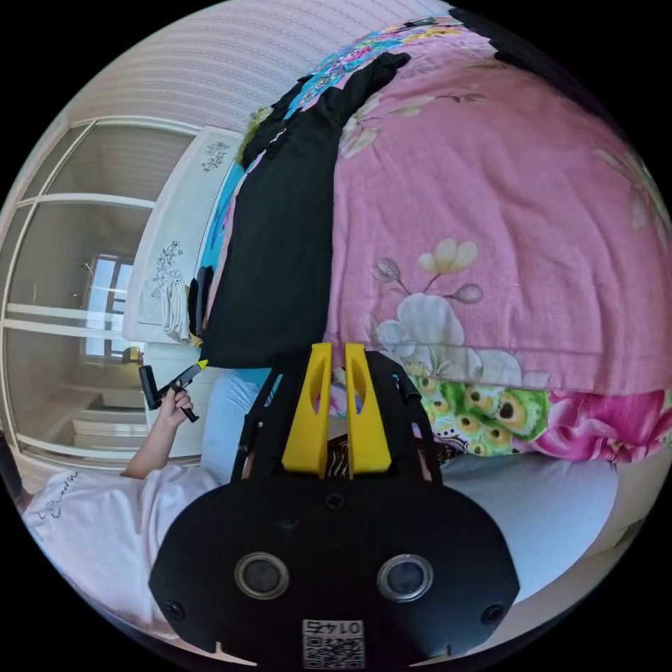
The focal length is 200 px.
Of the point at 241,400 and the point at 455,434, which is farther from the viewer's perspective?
the point at 241,400

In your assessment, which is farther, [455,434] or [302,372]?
[455,434]

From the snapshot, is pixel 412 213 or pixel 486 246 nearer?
pixel 486 246

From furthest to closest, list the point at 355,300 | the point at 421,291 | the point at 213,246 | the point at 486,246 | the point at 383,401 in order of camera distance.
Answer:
the point at 213,246, the point at 355,300, the point at 421,291, the point at 486,246, the point at 383,401

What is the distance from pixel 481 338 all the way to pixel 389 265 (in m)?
0.10

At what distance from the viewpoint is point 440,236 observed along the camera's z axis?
0.14m

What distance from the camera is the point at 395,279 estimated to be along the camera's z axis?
0.17 m

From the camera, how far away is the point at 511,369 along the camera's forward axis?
112 millimetres

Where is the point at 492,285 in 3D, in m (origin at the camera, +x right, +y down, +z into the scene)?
(0.111, -0.037, 0.115)

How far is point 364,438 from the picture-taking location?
6.5 cm

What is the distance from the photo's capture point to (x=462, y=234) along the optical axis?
0.421ft

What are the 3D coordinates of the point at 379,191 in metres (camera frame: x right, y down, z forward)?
(0.047, -0.159, 0.186)

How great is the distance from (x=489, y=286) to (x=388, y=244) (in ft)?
0.33

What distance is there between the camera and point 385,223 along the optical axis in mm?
181

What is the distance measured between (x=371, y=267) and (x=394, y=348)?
8.3 cm

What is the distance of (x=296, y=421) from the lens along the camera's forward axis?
7.1cm

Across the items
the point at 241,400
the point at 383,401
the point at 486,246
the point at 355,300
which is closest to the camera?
the point at 383,401

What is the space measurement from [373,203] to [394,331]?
5.63 inches

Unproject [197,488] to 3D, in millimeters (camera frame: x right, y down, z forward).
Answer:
(-241, 260, 234)

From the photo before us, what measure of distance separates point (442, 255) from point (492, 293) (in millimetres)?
50

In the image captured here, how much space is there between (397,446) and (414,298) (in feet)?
0.42

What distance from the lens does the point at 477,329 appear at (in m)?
0.13

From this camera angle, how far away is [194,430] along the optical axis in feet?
4.13
